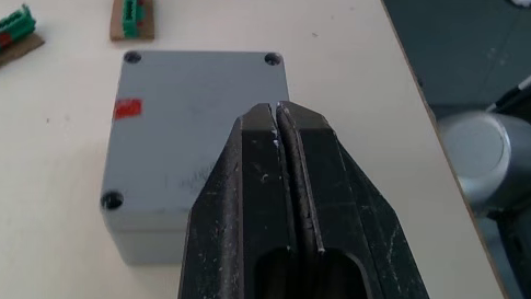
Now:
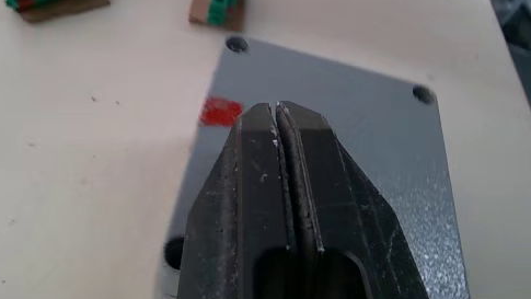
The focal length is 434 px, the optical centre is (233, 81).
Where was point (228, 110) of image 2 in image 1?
[131, 105]
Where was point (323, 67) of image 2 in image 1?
[196, 57]
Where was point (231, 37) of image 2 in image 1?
[129, 51]
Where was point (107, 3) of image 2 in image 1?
[43, 42]
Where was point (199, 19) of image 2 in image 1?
[119, 36]
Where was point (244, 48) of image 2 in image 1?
[139, 58]
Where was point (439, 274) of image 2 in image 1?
hidden
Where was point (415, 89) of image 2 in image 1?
[267, 56]
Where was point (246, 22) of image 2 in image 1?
[158, 28]
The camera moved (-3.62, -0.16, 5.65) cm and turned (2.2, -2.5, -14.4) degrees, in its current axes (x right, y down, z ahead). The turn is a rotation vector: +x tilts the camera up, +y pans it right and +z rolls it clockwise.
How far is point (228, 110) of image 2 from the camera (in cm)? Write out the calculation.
Same point in image 1: (131, 105)
Lens distortion: small
With the camera's turn undone = (131, 105) rotated by (-2.2, 2.5, 14.4) degrees = (146, 98)
Disparity in x = 146 - 228 = -82 px
Pixels from centre = 146 - 233 = -87 px
Depth = (focal length × move right - pixels from centre × move ahead) / disparity = (434 × (-3.62) - (-87) × 5.65) / (-82) = (-1571.08 - (-491.55)) / (-82) = -1079.53 / (-82) = 13.2 cm
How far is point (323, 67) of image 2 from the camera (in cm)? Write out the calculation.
Same point in image 1: (196, 57)
Lens distortion: small
With the camera's turn undone = (196, 57) rotated by (-2.2, 2.5, 14.4) degrees = (220, 68)
Disparity in x = 220 - 323 = -103 px
Pixels from centre = 220 - 233 = -13 px
Depth = (focal length × move right - pixels from centre × move ahead) / disparity = (434 × (-3.62) - (-13) × 5.65) / (-103) = (-1571.08 - (-73.45)) / (-103) = -1497.63 / (-103) = 14.5 cm
